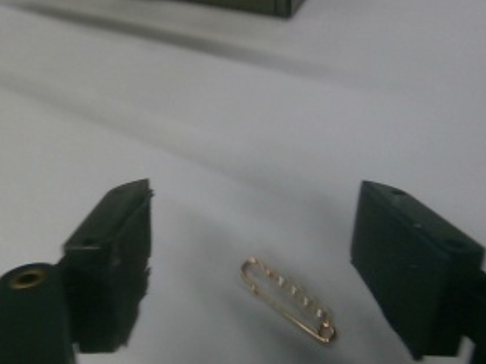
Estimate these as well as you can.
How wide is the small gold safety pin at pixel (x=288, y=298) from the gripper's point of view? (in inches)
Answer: Maybe 0.5 inches.
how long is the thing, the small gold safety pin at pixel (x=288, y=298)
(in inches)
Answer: I make the small gold safety pin at pixel (x=288, y=298) about 1.5 inches.
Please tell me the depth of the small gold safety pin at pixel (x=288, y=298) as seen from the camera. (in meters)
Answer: Its depth is about 0.128 meters.
